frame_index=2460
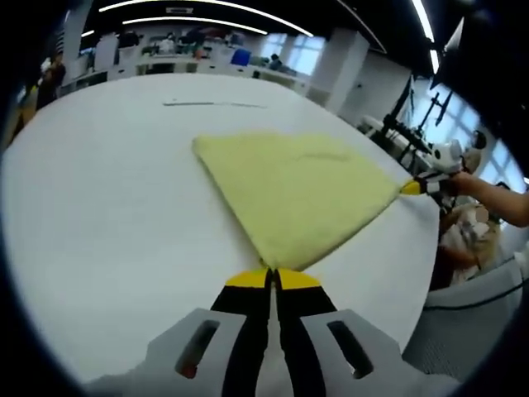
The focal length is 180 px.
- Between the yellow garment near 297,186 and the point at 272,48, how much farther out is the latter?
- 3860 millimetres.
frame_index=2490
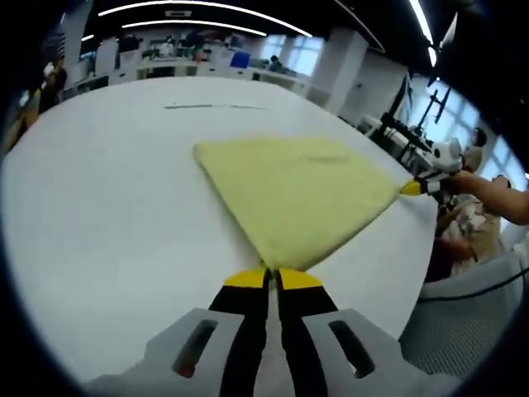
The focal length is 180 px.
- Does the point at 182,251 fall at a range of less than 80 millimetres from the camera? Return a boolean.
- False
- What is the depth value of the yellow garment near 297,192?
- 212 millimetres.
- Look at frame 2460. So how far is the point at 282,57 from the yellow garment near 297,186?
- 5911 millimetres.
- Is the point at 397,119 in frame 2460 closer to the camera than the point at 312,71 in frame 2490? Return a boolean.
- True
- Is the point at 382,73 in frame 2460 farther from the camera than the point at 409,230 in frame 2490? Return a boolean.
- True
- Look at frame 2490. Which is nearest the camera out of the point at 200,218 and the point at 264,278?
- The point at 264,278.
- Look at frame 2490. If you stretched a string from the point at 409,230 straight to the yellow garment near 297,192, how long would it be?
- 232 millimetres.
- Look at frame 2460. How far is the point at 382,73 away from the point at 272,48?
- 3372 millimetres.
